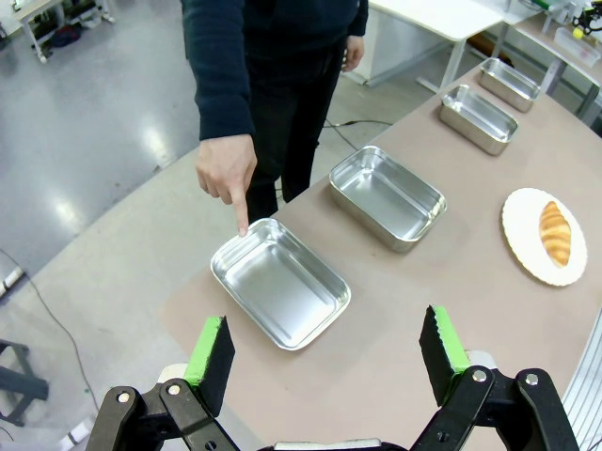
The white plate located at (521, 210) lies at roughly 585 millimetres from the camera.
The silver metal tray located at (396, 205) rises 53 millimetres from the tabletop.
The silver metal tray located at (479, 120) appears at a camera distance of 729 millimetres.
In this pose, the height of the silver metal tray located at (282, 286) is 45 millimetres.
